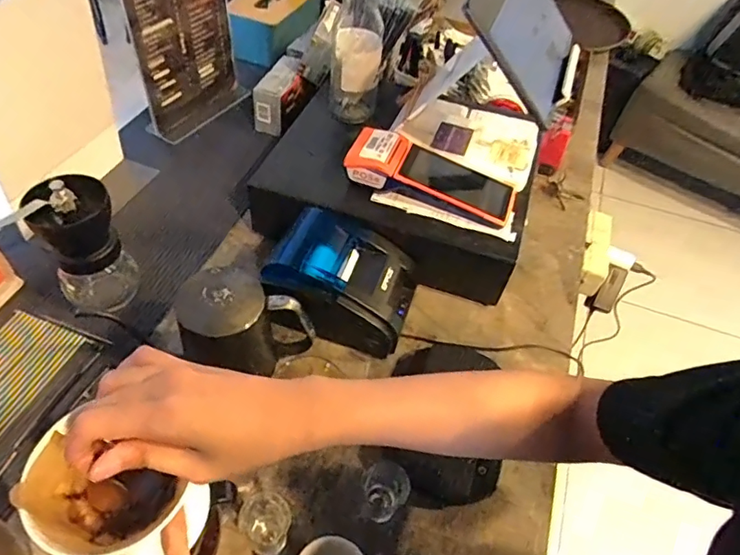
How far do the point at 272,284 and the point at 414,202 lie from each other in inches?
8.21

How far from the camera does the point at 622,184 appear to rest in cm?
207.4

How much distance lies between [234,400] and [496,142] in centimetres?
56.1

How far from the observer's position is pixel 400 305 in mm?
646

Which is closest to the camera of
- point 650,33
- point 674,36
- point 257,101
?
point 257,101

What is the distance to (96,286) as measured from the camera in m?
0.639

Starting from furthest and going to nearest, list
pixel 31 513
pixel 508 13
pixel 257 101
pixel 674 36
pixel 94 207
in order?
pixel 674 36
pixel 257 101
pixel 508 13
pixel 94 207
pixel 31 513

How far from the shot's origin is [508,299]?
27.57 inches

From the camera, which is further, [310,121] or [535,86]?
[535,86]

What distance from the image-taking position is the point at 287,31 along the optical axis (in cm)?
109.3

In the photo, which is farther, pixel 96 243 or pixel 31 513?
pixel 96 243

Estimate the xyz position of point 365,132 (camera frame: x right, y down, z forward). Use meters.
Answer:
(-0.007, -0.188, 0.669)

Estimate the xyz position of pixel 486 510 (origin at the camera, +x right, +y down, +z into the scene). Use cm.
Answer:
(11.9, 23.8, 53.1)

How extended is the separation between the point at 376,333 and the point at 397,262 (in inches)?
3.77

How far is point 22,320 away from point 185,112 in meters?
0.461

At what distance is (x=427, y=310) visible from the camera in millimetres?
686

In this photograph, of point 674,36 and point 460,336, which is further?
point 674,36

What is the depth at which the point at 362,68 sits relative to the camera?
70.5cm

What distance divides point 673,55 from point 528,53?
1554mm

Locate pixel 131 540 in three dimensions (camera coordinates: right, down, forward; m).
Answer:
(-0.156, 0.172, 0.328)

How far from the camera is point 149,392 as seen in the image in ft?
0.965

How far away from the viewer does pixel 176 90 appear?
0.837m

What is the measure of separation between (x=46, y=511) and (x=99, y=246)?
1.040ft
